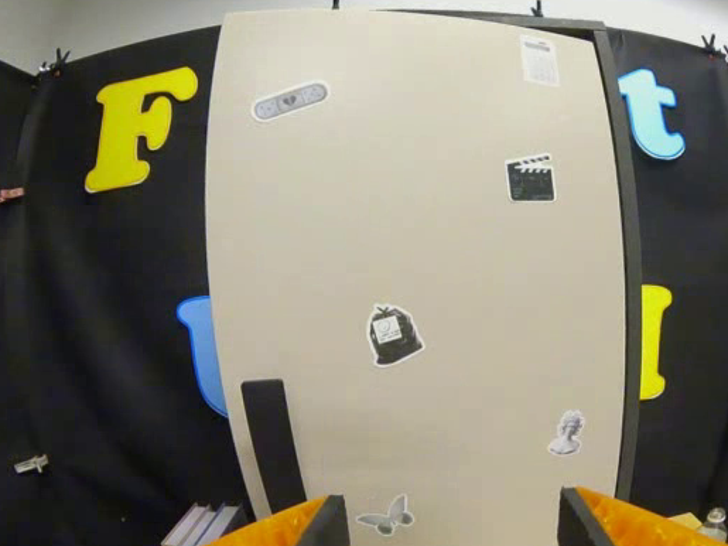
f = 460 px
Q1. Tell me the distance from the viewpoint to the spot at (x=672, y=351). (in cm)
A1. 98.2 centimeters.

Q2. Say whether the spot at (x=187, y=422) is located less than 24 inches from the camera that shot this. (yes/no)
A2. No.

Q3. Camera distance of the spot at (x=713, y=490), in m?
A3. 0.955 meters.

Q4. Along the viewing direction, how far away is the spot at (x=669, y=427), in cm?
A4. 98.0 centimeters.

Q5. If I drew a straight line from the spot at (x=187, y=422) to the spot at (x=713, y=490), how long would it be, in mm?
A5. 1486 millimeters.

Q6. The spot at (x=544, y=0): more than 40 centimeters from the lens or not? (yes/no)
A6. Yes.

